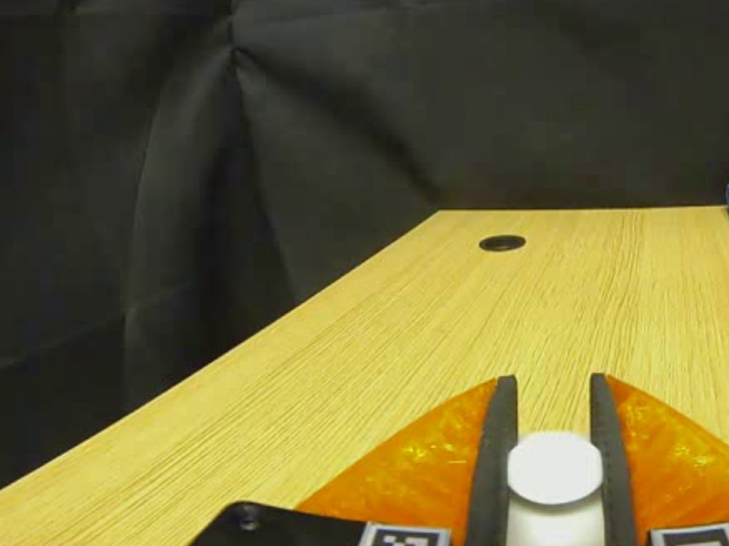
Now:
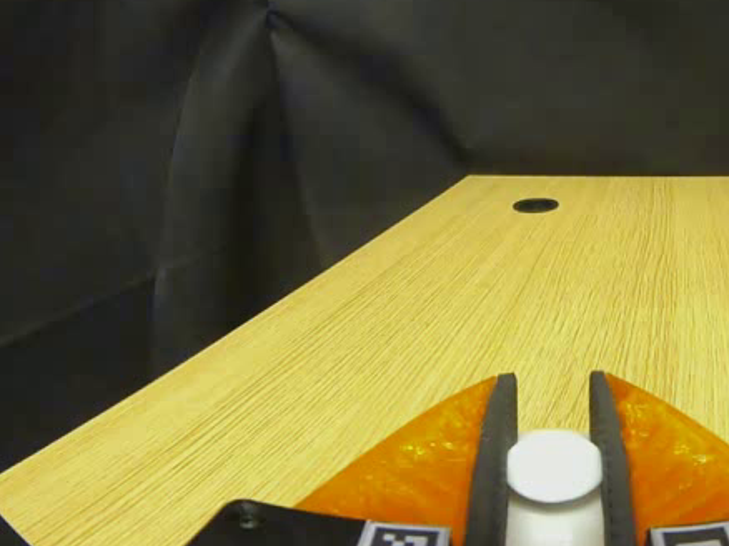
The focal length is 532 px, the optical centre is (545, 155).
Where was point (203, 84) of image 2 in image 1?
[169, 123]
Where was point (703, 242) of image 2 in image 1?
[669, 279]
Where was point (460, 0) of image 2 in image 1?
[423, 33]
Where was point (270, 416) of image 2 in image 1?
[221, 466]
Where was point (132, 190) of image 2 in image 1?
[101, 231]
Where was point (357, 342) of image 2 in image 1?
[308, 391]
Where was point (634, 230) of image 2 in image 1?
[600, 268]
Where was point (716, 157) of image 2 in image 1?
[689, 187]
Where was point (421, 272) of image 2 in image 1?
[379, 316]
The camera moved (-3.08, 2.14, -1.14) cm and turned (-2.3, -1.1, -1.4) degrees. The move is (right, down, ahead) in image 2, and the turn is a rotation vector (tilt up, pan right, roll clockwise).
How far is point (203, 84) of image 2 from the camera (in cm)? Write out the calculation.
Same point in image 1: (169, 123)
Lens distortion: too large to triangulate
Depth ≈ 55.7 cm
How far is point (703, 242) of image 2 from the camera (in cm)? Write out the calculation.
Same point in image 1: (669, 279)
Lens distortion: too large to triangulate
Depth ≈ 50.3 cm
